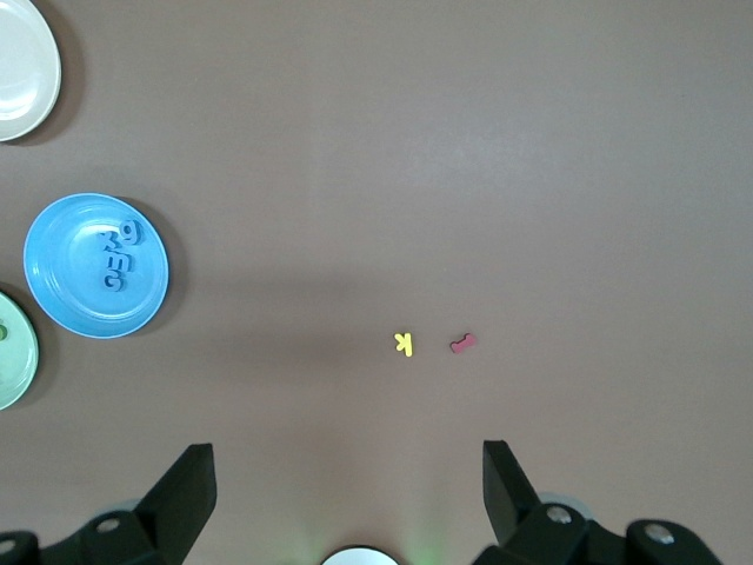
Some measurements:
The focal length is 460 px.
- Find the distance between the blue plate seen at <95, 258> and the green plate seen at <19, 350>. In cm, please. No need to be exact. Return JSON.
- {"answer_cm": 18}
- Could you tell me the width of the blue plate seen at <95, 258> (cm)? No need to be exact. Return JSON.
- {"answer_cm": 19}
- Report the depth value at the green plate seen at <19, 350>. In cm, please. No need to be exact. Return JSON.
- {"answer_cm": 65}
